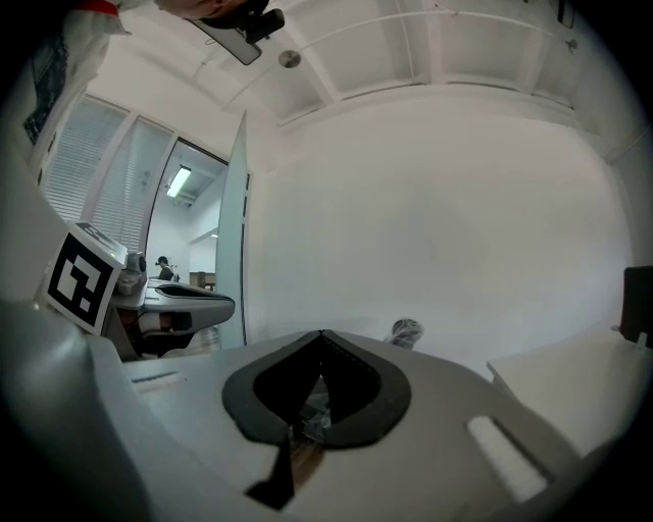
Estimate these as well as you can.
Find the distance between the spot at (315, 312) and the camera. Give it in m. 1.28 meters
Let me know the depth of the spot at (310, 169). Give it in m. 1.47 meters
What's the camera's distance to the spot at (260, 261) (m)? 1.57 meters
